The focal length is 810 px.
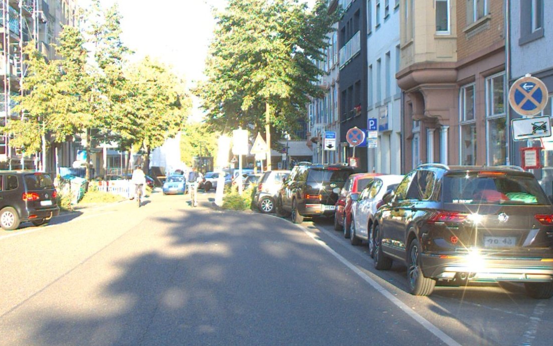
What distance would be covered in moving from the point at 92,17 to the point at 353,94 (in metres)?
14.9

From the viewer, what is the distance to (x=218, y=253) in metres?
15.6

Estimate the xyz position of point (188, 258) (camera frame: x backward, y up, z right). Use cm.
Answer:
(-1462, -149, -161)

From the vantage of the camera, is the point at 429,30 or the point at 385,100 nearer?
the point at 429,30

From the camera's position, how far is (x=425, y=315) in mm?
9147

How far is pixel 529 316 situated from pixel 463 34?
1589 centimetres

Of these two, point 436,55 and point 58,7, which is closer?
point 436,55

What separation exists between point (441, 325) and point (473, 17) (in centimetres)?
1651

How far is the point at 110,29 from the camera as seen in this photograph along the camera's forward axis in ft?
143

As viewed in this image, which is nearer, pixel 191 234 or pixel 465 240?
pixel 465 240

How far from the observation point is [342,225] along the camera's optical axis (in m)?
21.2

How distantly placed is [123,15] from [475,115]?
26.2 meters

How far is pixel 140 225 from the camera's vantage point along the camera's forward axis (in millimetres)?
23548

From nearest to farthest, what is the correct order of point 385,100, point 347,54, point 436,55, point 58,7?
point 436,55
point 385,100
point 347,54
point 58,7

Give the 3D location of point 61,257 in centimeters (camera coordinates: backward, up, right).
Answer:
(-1517, -153, -409)

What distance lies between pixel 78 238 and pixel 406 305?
11753 mm

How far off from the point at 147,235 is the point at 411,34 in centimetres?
1119

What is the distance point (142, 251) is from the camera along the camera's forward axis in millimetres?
15950

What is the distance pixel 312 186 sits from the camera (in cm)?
2316

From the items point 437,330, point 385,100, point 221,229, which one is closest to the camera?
point 437,330

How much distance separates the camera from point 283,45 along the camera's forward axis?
35.4 metres

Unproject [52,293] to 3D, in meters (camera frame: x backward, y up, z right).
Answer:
(-10.53, -1.51, -2.96)

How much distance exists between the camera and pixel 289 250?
1652 cm
